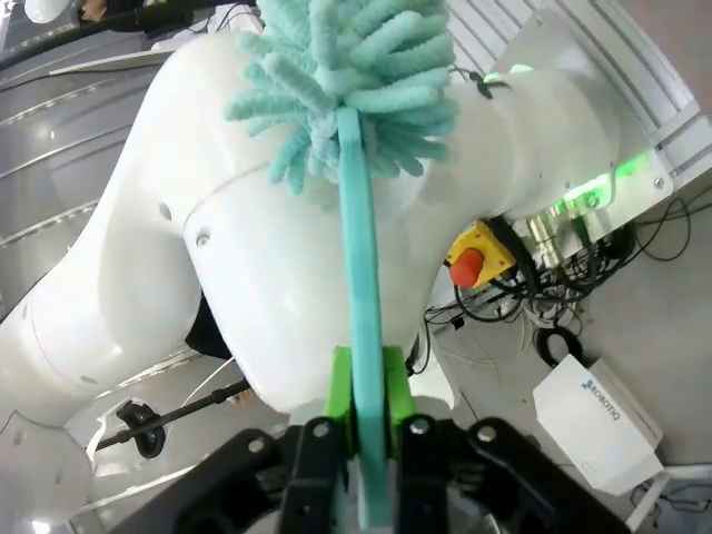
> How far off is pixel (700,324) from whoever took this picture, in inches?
34.0in
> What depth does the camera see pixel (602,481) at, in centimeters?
122.0cm
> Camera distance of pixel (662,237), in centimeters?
92.0cm
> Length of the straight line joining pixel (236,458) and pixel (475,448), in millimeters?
61mm
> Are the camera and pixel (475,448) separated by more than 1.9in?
yes
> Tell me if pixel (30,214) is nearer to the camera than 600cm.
yes
